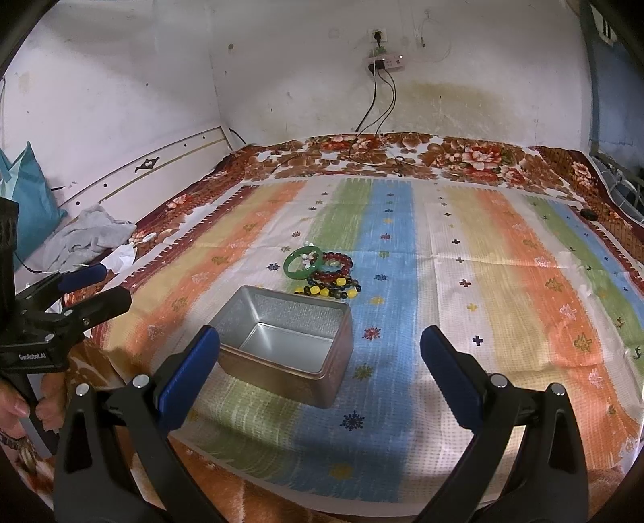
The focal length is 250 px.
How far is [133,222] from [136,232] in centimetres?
18.9

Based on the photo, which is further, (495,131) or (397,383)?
(495,131)

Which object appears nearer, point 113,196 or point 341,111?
point 113,196

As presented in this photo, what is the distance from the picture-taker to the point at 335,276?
1.291ft

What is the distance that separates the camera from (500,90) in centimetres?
70.6

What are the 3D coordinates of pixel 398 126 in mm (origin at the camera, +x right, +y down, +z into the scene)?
(367, -647, 1021)

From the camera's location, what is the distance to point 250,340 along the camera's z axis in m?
0.30

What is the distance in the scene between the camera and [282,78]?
1.04 m

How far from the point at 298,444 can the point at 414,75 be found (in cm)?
129.5

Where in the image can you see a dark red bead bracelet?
(335, 263)

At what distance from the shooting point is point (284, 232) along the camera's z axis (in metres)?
0.54

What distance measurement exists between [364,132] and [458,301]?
41.24 inches

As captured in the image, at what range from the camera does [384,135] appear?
1031mm

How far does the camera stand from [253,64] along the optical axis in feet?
3.33

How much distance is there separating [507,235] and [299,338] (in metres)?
0.47

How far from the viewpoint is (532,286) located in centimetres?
30.3

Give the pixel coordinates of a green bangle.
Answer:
(302, 263)

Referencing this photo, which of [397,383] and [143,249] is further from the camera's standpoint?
[143,249]

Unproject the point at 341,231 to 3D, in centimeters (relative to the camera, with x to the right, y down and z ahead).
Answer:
(4.2, -6.0, 51.3)
